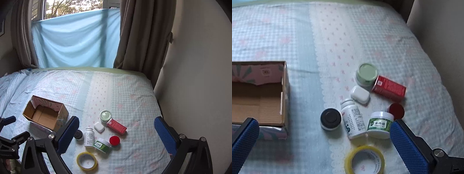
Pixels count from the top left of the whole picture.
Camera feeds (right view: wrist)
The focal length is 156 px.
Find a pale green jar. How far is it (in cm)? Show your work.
Position in the image: (366, 72)
Opposite edges: (356, 70), (375, 80)
Span in pixels = √((375 - 356)² + (80 - 70)²) = 21 px
Physical span ≈ 6.5 cm
Distance from the camera = focal length · physical span / span in pixels = 156 · 6.5 / 21 = 48.3 cm
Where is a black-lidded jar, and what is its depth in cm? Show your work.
Position in the image: (330, 118)
Opposite edges: (320, 119), (341, 119)
Span in pixels = 341 - 320 = 21 px
Physical span ≈ 5.4 cm
Distance from the camera = focal length · physical span / span in pixels = 156 · 5.4 / 21 = 40.1 cm
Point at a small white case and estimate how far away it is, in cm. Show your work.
Position in the image: (359, 95)
Opposite edges: (351, 90), (369, 100)
Span in pixels = √((369 - 351)² + (100 - 90)²) = 21 px
Physical span ≈ 6.3 cm
Distance from the camera = focal length · physical span / span in pixels = 156 · 6.3 / 21 = 46.8 cm
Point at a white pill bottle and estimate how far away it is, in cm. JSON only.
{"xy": [352, 118], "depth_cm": 38.0}
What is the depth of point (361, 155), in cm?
36.2
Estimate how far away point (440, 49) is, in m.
0.67
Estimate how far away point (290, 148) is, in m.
0.36
